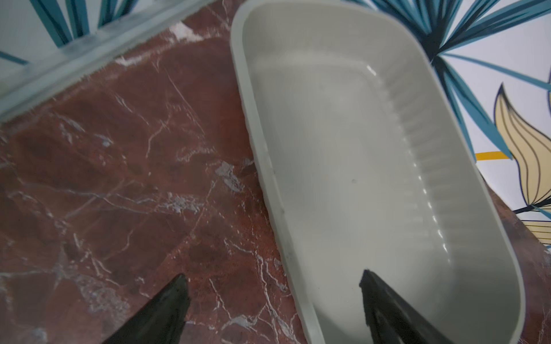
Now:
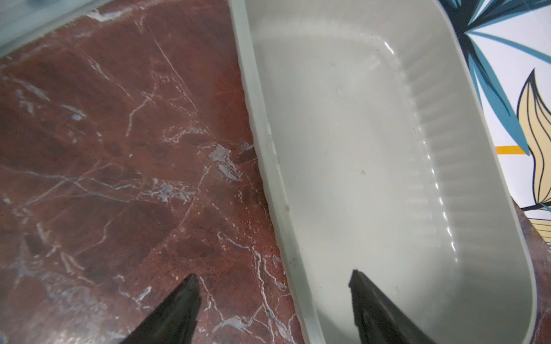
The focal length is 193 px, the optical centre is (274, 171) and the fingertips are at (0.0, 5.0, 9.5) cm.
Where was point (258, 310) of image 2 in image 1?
[262, 309]
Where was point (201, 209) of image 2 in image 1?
[209, 218]
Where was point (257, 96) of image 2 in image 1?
[255, 119]
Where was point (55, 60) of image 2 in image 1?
[89, 99]
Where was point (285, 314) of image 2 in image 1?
[287, 313]
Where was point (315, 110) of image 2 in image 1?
[307, 128]
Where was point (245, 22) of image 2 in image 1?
[243, 58]
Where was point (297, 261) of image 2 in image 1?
[292, 260]
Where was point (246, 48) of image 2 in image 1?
[244, 79]
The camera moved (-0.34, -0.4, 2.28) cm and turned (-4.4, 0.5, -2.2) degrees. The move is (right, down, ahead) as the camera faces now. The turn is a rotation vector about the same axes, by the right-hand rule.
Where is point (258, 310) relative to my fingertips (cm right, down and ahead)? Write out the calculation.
Match in image 1: (262, 309)
Lens distortion: small
Corrected for the turn = (262, 309) rotated by (4.4, -0.5, 2.2) degrees = (256, 287)
Disparity in y = 287 - 310 = -23 px
Pixels from centre = 287 - 171 = 116 px
Depth = (focal length · move down - pixels from centre · move ahead) / disparity = (193 · (-0.4) - 116 · 2.28) / (-23) = (-77.2 - 264.48) / (-23) = -341.68 / (-23) = 14.9 cm
Right of the camera ≈ -1.2 cm
Down from the camera ≈ 10.1 cm
Offset = (right, down, depth) - fingertips = (-1.2, 10.1, 14.9) - (0.0, 5.0, 9.5) = (-1.2, 5.1, 5.4) cm
Would the fingertips close on that exact spot? no
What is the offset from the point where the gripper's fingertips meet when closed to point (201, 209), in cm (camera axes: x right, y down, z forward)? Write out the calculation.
Match in image 1: (209, 218)
Lens distortion: small
Corrected for the turn = (209, 218) rotated by (4.4, -0.5, 2.2) degrees = (207, 200)
Disparity in y = 200 - 209 = -9 px, too small to triangulate
Estimated depth ≈ 14.8 cm
Right of the camera = (x - centre x) · depth / focal length = (201 - 274) · 14.8 / 193 = -5.6 cm
Down from the camera = (y - centre y) · depth / focal length = (209 - 171) · 14.8 / 193 = 2.9 cm
Offset = (right, down, depth) - fingertips = (-5.6, 2.9, 14.8) - (0.0, 5.0, 9.5) = (-5.6, -2.1, 5.3) cm
Would the fingertips close on that exact spot? no
